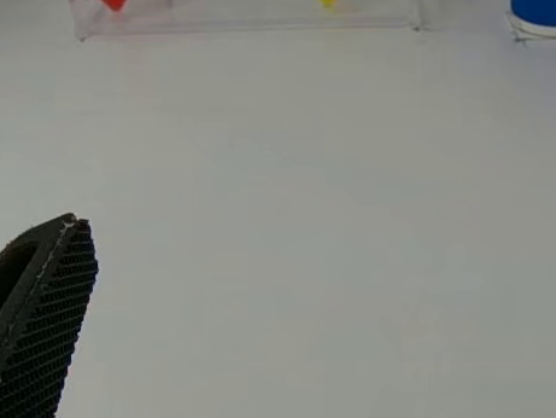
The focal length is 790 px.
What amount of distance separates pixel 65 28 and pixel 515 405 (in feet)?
1.414

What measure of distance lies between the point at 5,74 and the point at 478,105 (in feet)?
0.973

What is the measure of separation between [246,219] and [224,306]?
0.199ft

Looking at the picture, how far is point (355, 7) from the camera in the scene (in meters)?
0.546

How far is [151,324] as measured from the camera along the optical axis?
31.5cm

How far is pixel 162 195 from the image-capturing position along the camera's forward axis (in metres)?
0.393

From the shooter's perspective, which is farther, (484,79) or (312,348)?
(484,79)

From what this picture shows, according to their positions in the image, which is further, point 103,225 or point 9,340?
point 103,225

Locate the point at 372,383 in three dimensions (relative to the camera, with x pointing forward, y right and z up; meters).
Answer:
(0.280, 0.034, -0.063)

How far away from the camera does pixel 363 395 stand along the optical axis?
276mm

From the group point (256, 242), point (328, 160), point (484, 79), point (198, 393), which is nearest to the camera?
point (198, 393)

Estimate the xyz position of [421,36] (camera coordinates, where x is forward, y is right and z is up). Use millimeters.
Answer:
(528, 96, 114)

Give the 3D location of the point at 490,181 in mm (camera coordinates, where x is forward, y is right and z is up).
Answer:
(383, 105, 13)

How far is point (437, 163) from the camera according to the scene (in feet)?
1.313

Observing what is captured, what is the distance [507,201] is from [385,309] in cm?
9.7

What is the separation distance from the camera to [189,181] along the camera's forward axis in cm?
40.0

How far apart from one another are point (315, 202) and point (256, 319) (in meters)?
0.085

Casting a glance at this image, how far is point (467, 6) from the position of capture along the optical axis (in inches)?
22.34

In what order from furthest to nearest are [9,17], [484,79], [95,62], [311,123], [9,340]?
1. [9,17]
2. [95,62]
3. [484,79]
4. [311,123]
5. [9,340]

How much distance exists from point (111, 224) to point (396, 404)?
0.553 ft

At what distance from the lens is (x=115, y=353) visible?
30.3 cm

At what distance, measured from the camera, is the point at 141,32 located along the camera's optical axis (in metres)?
0.561

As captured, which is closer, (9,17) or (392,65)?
(392,65)
